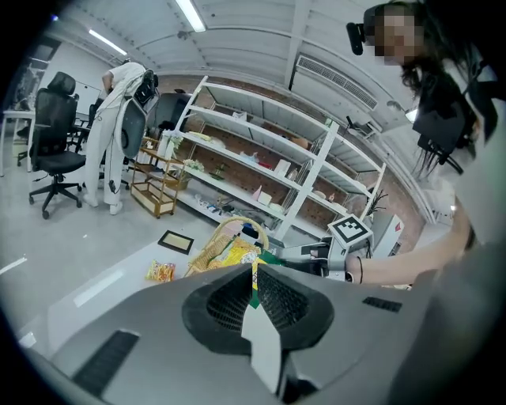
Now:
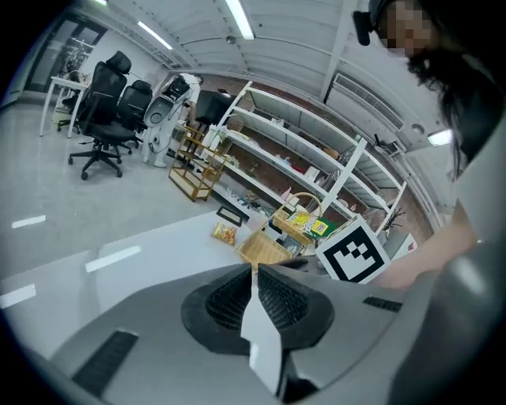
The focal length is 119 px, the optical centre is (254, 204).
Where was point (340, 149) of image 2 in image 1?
[311, 137]
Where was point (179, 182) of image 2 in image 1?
[141, 199]
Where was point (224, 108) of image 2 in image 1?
[182, 109]
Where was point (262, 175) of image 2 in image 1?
[232, 175]
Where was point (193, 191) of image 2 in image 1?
[155, 207]
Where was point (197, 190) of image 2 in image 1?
[158, 205]
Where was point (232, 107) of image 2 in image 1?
[189, 107]
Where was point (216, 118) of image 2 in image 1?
[174, 121]
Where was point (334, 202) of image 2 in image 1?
[310, 195]
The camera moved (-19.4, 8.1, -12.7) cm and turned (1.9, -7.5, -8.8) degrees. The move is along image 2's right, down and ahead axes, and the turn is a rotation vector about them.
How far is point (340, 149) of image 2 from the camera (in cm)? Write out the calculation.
Match in image 1: (311, 137)
Lens distortion: too large to triangulate
Depth by eye: about 167.6 cm
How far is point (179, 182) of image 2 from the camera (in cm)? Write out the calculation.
Match in image 1: (141, 199)
Lens distortion: too large to triangulate
Depth by eye: about 144.5 cm
